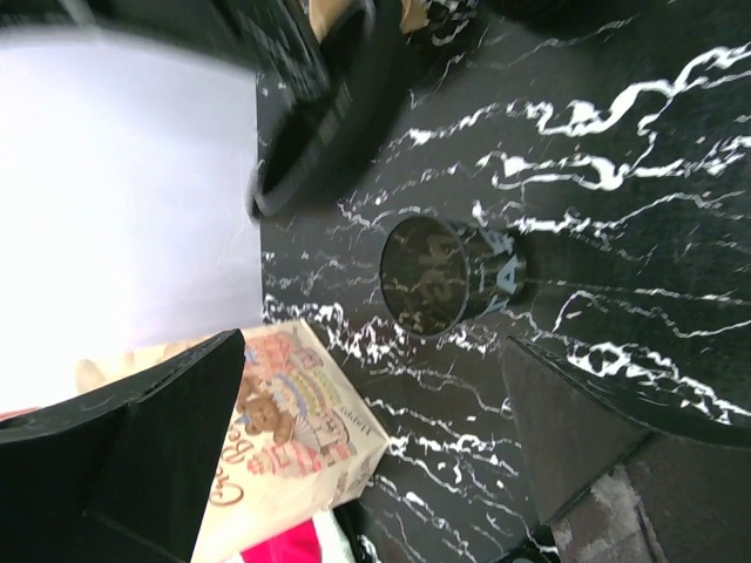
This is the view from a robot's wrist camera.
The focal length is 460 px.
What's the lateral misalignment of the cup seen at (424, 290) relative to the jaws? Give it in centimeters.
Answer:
3.4 right
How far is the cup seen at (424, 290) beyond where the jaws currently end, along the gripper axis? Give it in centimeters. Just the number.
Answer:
12.3
